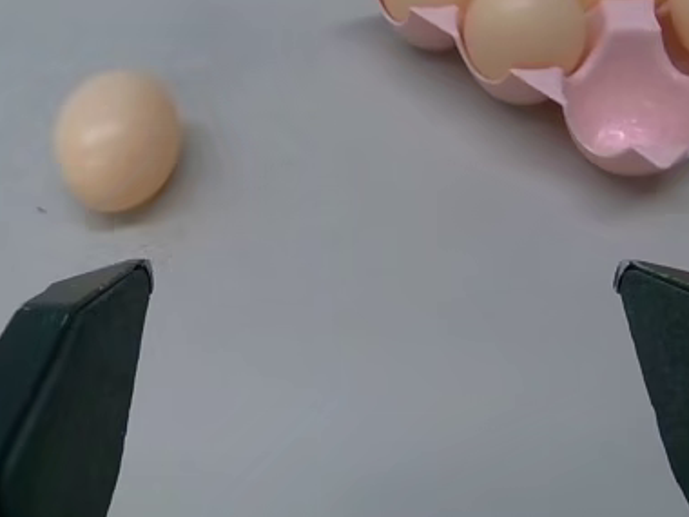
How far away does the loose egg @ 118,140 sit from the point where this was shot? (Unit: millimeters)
208 mm

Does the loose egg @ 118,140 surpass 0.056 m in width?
no

